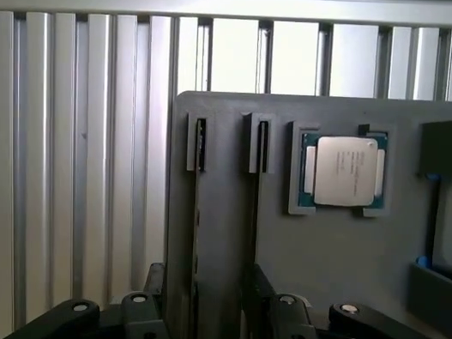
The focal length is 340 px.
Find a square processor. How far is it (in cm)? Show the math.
Position in the image: (343, 168)
Opposite edges: (303, 169), (382, 173)
Span in the image = sqrt((382 - 303)**2 + (173 - 169)**2) = 79 px
True span ~ 4.9 cm
Depth = focal length * true span / span in the image = 340 * 4.9 / 79 = 21.1 cm
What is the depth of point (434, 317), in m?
0.201
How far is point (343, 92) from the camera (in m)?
0.221
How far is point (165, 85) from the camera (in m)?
0.221
